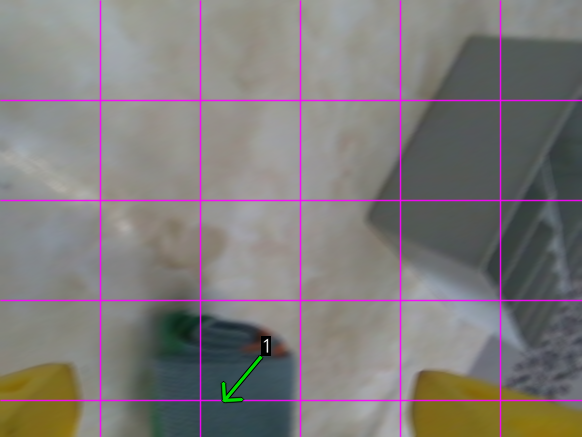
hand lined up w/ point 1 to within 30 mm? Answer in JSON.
{"answer": false}
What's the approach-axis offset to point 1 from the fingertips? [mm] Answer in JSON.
{"answer_mm": 55}
